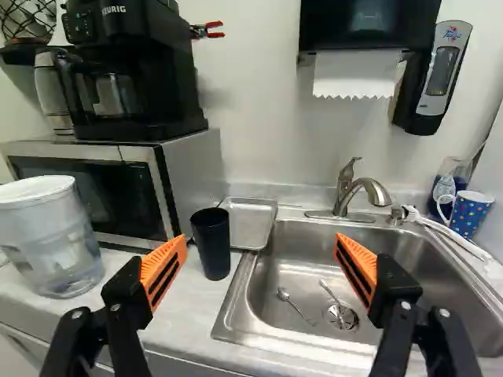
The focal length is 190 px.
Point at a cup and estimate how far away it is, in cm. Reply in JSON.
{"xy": [205, 236], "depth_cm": 41.9}
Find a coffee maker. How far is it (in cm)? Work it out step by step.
Pixel: (126, 75)
Opposite edges: (59, 78), (192, 58)
Span in the image = sqrt((192 - 59)^2 + (78 - 58)^2) = 134 px
Real span ≈ 35.2 cm
Distance from the camera = focal length * real span / span in the image = 190 * 35.2 / 134 = 49.9 cm
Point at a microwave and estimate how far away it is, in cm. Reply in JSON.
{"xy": [142, 190], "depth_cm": 45.9}
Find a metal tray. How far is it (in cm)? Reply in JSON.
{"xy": [252, 215], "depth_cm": 73.7}
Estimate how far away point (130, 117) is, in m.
0.535
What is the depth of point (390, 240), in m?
0.663
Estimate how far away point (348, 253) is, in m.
0.150
